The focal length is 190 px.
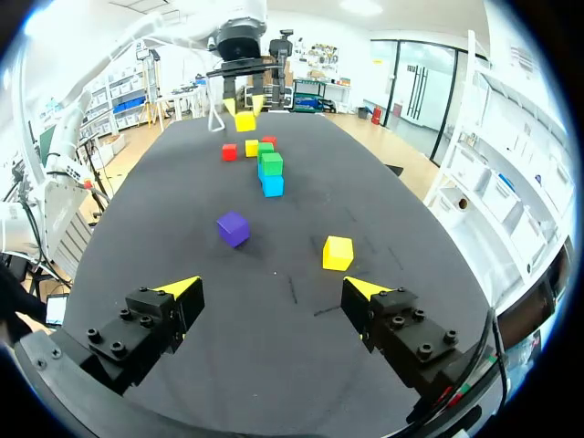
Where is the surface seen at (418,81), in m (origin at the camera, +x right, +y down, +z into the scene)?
(2.727, -2.583, 2.378)

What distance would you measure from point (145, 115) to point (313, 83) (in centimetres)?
367.8

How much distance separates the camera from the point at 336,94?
3761 millimetres

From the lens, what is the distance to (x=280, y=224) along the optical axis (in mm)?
277

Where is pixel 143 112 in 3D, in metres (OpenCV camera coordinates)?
(-2.985, -2.193, 3.020)

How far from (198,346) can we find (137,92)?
4.813 metres

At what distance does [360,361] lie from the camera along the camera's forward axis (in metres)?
0.136

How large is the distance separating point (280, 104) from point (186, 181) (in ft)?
8.025

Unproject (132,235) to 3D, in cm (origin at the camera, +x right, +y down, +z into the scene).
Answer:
(-23.0, 3.7, 23.6)

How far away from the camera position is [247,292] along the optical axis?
19.6cm

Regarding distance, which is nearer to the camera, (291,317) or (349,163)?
(291,317)

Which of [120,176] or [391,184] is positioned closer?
[391,184]

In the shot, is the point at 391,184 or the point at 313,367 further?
the point at 391,184

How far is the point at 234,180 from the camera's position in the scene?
35.5 centimetres

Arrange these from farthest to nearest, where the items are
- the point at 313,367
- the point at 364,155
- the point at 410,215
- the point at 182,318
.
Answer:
1. the point at 364,155
2. the point at 410,215
3. the point at 313,367
4. the point at 182,318

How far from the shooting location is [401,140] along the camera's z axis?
296.2 centimetres

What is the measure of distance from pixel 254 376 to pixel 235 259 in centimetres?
13.9

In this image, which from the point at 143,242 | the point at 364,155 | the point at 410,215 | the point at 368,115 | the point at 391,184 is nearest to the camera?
the point at 143,242

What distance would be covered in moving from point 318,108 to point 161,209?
13.297 feet

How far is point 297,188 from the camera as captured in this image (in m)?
0.344

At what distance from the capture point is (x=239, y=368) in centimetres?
13.2

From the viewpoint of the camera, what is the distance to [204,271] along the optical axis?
8.28 inches

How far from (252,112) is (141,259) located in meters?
0.289
